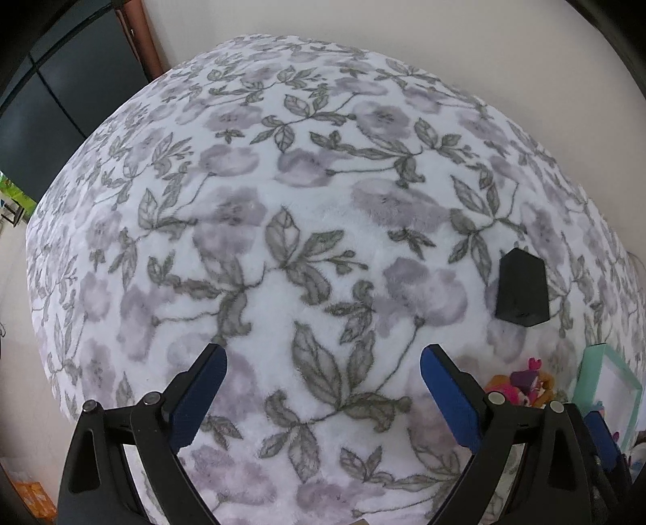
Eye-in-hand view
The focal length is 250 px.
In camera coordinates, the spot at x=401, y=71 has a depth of 0.264 metres.
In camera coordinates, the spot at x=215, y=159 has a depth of 0.209 metres.
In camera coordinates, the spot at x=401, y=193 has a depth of 0.189 metres.
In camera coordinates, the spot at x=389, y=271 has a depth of 0.169 metres.
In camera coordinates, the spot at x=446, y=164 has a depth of 0.200 metres.
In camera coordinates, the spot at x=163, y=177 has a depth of 0.207 metres.
